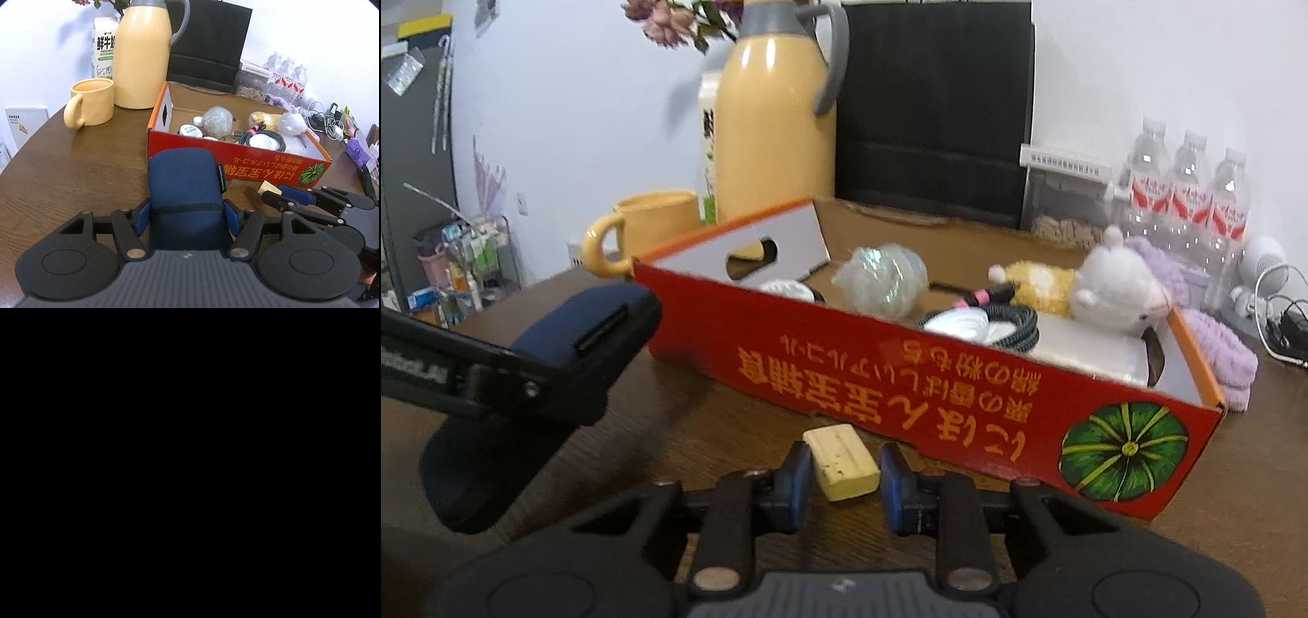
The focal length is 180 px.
Q1. How much distance separates the camera from pixel x=191, y=231?
A1. ~120 millimetres

Q2. camera distance: the dark blue zip pouch at x=186, y=185 less than the milk carton at x=103, y=50?
A2. yes

Q3. Calculate the distance from the milk carton at x=103, y=50 to the red cardboard box at x=239, y=166.
A3. ~457 millimetres

Q4. Need depth of the yellow thermos jug at x=142, y=54 from the camera.
A4. ~325 millimetres

Q5. Of pixel x=223, y=208 and the yellow mug at x=91, y=106, which is a longer way from the camera?
A5. the yellow mug at x=91, y=106

Q6. Relative to the camera, is the red cardboard box at x=239, y=166 farther off than pixel x=254, y=296?
A6. yes

